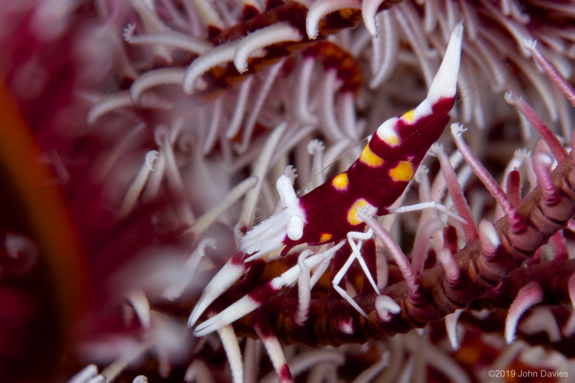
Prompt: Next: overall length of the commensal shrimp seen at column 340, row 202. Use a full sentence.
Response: Based on the photo, the length of the commensal shrimp seen at column 340, row 202 is estimated at 2.2 centimetres.

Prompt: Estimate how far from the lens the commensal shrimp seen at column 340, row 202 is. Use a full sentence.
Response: From the lens, the commensal shrimp seen at column 340, row 202 is about 3.3 centimetres away.

